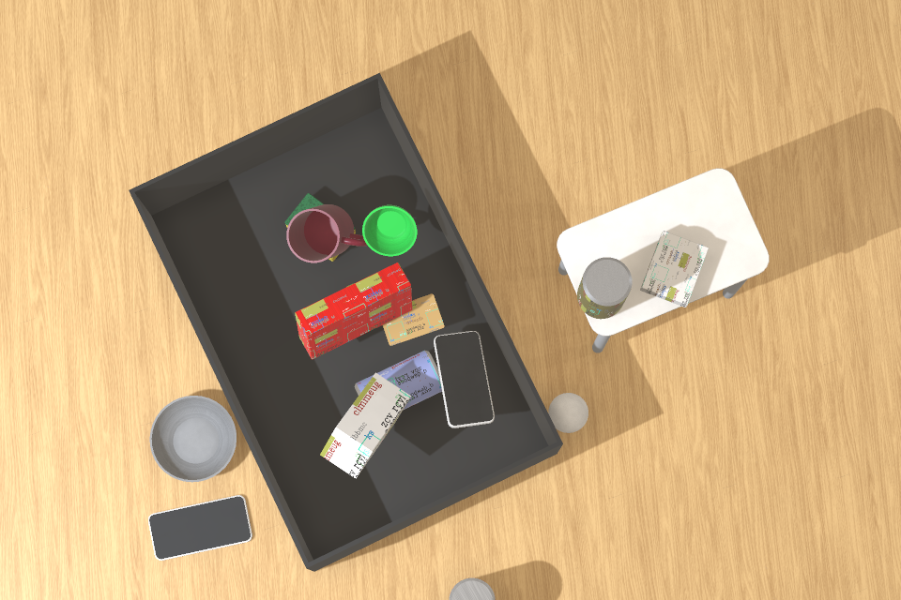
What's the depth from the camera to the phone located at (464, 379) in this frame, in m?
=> 2.94 meters
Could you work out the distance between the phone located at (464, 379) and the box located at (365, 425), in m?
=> 0.19 meters
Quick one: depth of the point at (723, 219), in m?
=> 2.80 meters
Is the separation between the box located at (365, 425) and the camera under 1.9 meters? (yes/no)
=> no
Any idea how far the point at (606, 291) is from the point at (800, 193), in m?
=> 0.54 meters
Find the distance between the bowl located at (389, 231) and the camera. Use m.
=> 2.94 meters
